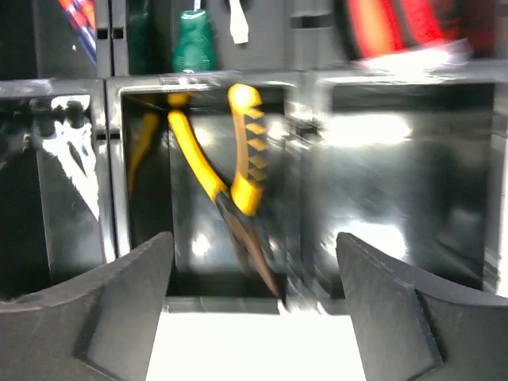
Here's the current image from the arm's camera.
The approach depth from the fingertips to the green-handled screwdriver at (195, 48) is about 15 cm.
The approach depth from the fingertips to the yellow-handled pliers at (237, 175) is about 6 cm.
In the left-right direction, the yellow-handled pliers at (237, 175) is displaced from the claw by 1 cm to the left.
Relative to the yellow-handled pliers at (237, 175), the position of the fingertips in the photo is lower.
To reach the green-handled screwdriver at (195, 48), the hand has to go left.
